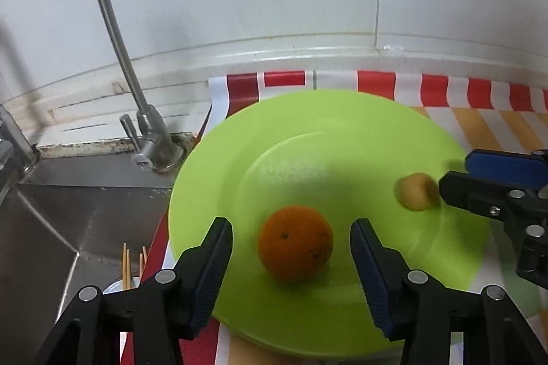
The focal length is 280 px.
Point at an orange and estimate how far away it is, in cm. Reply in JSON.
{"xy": [295, 243], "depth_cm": 13.2}
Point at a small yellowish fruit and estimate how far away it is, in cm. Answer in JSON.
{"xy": [415, 190], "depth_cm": 16.6}
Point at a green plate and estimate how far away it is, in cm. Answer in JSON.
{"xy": [340, 136], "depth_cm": 23.2}
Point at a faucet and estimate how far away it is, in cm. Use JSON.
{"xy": [114, 28], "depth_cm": 16.1}
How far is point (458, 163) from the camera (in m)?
0.18
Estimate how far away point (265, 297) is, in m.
0.14
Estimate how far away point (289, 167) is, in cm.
21.3
